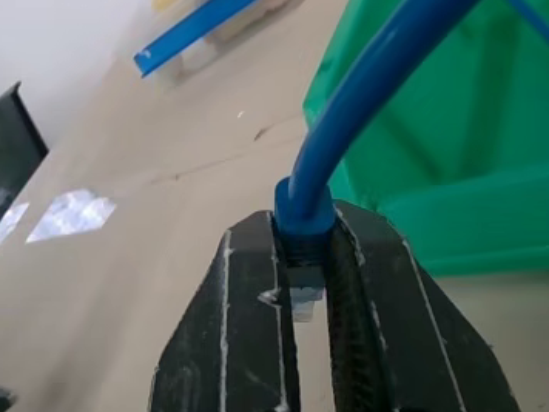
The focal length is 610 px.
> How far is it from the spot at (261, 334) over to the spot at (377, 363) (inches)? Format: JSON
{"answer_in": 0.5}
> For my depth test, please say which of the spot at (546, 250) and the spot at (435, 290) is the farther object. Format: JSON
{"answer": "spot at (546, 250)"}
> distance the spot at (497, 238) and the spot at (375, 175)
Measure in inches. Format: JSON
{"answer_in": 1.6}
